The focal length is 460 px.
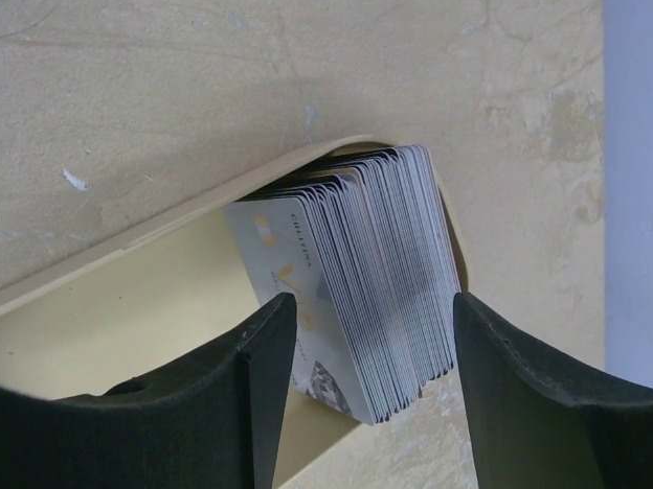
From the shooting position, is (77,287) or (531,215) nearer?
(77,287)

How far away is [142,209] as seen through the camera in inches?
6.82

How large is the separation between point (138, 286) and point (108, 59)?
0.261ft

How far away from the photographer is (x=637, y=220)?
0.956ft

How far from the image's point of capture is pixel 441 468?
252mm

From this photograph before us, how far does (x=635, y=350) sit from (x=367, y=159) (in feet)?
0.95

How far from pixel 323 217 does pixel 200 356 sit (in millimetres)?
60

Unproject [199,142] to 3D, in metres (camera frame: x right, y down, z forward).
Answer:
(-0.047, -0.038, 0.178)

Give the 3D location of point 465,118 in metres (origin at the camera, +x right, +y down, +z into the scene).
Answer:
(0.071, -0.064, 0.227)

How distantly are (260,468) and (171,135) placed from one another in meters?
0.12

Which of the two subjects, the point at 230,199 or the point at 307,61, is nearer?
the point at 230,199

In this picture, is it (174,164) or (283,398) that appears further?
(174,164)

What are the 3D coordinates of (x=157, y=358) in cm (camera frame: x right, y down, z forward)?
(-6.4, 4.4, 18.2)

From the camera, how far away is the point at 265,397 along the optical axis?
0.11 metres

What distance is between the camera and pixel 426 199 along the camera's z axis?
15.3cm

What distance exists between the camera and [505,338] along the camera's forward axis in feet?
0.32

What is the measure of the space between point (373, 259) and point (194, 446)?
9.0 cm

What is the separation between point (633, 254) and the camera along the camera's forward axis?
0.30 metres

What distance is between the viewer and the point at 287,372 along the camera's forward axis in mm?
135

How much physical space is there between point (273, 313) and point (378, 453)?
14.8 cm

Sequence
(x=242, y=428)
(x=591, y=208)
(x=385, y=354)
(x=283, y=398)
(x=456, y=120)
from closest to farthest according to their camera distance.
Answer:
(x=242, y=428)
(x=283, y=398)
(x=385, y=354)
(x=456, y=120)
(x=591, y=208)

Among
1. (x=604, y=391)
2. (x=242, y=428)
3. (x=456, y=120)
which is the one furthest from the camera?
(x=456, y=120)

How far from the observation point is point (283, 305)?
13.1 centimetres
